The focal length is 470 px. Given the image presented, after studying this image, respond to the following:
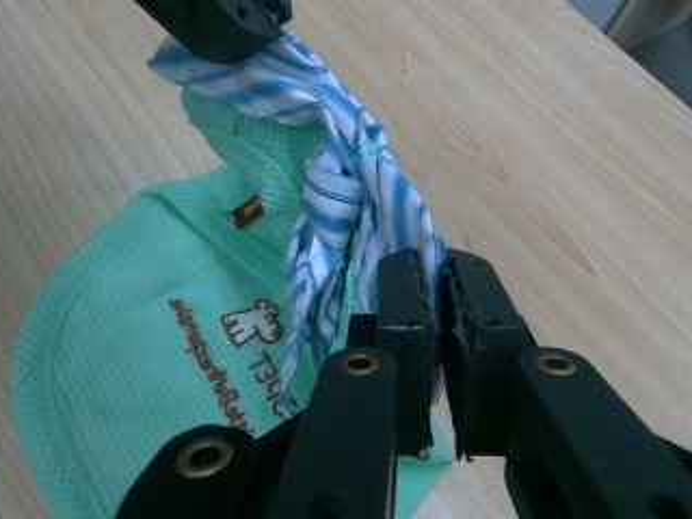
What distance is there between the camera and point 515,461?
0.069 meters

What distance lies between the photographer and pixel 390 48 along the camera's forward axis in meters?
0.311

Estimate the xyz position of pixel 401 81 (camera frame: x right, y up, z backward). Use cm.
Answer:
(3.6, 11.4, -29.7)

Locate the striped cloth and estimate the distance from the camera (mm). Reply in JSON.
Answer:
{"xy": [351, 195], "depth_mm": 106}

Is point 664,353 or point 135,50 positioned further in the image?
point 135,50

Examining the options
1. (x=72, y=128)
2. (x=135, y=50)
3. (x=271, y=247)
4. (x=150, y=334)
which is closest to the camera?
(x=150, y=334)

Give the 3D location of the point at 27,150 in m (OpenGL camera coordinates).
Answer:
(-0.151, 0.052, -0.239)

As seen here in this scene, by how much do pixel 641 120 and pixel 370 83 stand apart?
0.194m

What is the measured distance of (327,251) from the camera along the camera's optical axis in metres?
0.112

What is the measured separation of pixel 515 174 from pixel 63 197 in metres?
0.236

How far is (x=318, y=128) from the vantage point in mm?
132

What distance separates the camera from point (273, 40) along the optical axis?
4.97 inches

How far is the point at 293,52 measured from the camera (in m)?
0.130

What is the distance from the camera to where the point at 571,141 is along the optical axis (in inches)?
11.50

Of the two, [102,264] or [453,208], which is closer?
[102,264]

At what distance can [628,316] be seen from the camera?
23.4 centimetres

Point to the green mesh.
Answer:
[137, 357]

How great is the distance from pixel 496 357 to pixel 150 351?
6.38 inches

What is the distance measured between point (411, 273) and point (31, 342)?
6.90 inches
